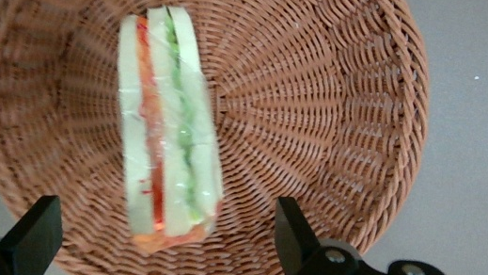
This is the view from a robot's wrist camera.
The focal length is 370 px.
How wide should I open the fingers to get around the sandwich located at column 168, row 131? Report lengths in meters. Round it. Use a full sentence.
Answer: The breadth of the sandwich located at column 168, row 131 is about 0.05 m.
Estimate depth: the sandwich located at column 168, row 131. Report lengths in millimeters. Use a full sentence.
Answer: The estimated depth of the sandwich located at column 168, row 131 from the camera is 192 mm.
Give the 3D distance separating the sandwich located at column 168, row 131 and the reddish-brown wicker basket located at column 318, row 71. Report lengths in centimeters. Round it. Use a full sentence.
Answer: Measured point to point, the sandwich located at column 168, row 131 and the reddish-brown wicker basket located at column 318, row 71 are 13 cm apart.
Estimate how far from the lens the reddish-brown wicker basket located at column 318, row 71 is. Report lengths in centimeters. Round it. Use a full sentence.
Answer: Seen from the camera, the reddish-brown wicker basket located at column 318, row 71 lies at a depth of 27 cm.
